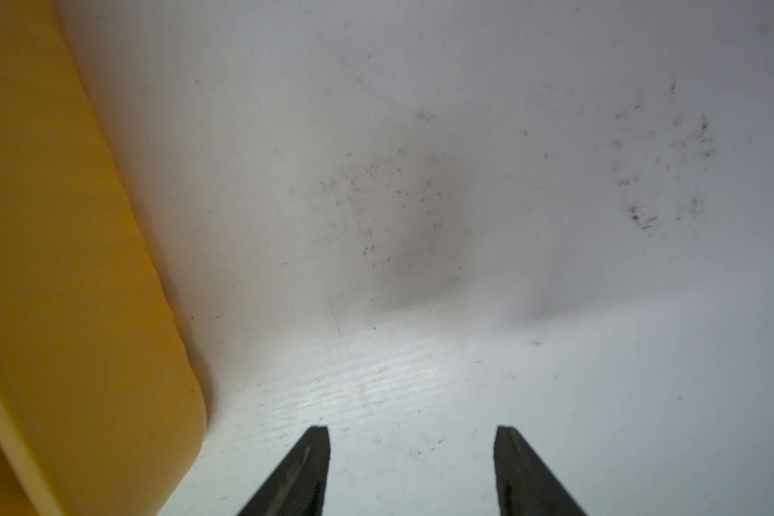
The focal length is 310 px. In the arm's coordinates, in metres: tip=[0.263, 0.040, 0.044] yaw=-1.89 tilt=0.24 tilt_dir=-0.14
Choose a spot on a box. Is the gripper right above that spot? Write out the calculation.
Box: pixel (62, 282)
Spot straight below the gripper: (407, 373)
Offset right in the image ≈ -0.095 m
Offset up in the image ≈ 0.049 m
Image right, in the arm's axes = (cos(yaw), sin(yaw)) = (cos(-1.89), sin(-1.89)) = (-0.314, -0.949)
Image up, in the arm's axes = (-sin(yaw), cos(yaw)) = (0.949, -0.314)
Move = offset right * image right + offset up * image up = -0.095 * (-0.314, -0.949) + 0.049 * (0.949, -0.314) = (0.076, 0.075) m
New position = tip + move = (0.263, 0.040) + (0.076, 0.075) = (0.339, 0.115) m
Length of the move = sqrt(0.076^2 + 0.075^2) = 0.107 m
Lined up (within 0.02 m)? 0.107 >= 0.02, so no
